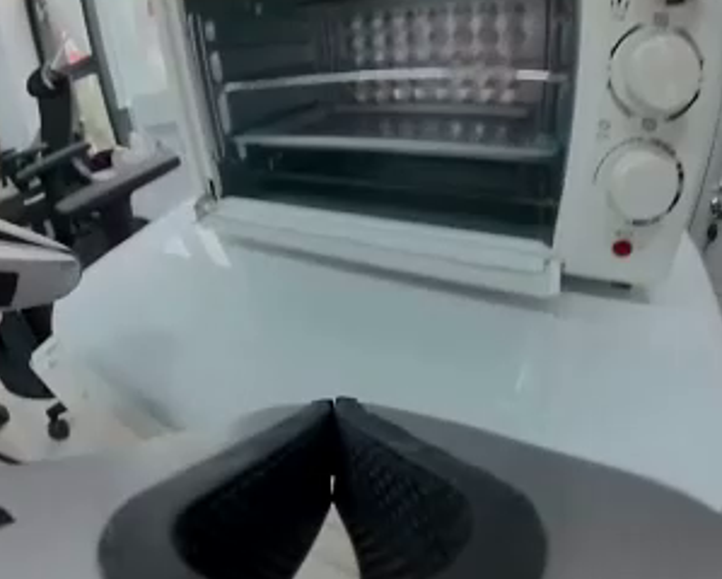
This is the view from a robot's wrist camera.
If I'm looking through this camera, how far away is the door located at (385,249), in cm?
Maybe 28.3 cm.
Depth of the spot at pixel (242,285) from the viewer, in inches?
Close to 12.1 in.
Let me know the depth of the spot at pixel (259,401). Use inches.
About 8.6 in from the camera.
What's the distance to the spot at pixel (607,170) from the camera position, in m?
Its depth is about 0.180 m.
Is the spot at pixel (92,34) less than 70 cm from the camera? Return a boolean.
False
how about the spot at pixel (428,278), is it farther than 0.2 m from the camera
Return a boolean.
True
